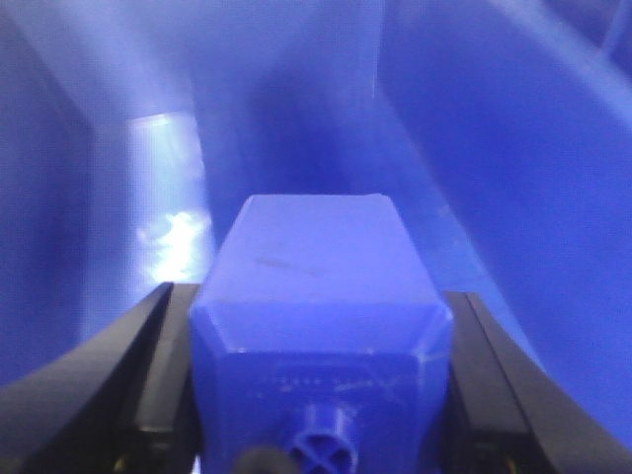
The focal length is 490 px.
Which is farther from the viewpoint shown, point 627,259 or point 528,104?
point 528,104

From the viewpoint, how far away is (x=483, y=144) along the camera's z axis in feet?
1.07

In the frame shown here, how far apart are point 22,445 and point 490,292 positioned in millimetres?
332

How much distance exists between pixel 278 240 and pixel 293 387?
0.04 metres

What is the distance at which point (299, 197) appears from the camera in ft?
0.45

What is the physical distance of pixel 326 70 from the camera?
18.66 inches

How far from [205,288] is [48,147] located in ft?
1.18

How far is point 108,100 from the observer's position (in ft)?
1.43

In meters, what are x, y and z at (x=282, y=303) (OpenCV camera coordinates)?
(-0.004, 0.015, 0.080)

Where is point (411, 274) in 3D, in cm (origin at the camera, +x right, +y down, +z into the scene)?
(2.0, 1.1, 8.9)

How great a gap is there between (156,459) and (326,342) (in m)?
0.03

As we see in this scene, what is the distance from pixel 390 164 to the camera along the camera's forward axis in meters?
0.43

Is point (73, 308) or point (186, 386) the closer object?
point (186, 386)

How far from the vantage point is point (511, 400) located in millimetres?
78

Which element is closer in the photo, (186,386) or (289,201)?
(186,386)

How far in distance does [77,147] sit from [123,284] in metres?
0.15

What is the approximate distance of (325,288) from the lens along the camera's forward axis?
85 mm

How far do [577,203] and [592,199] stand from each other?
0.01 m

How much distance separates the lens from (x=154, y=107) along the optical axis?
457mm

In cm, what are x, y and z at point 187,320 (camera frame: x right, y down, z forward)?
(-2.4, 2.2, 10.1)

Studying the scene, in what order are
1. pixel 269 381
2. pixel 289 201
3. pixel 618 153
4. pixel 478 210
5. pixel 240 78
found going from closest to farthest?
pixel 269 381 < pixel 289 201 < pixel 618 153 < pixel 478 210 < pixel 240 78

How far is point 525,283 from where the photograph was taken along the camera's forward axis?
311 mm

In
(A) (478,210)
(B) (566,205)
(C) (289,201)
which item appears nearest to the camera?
(C) (289,201)
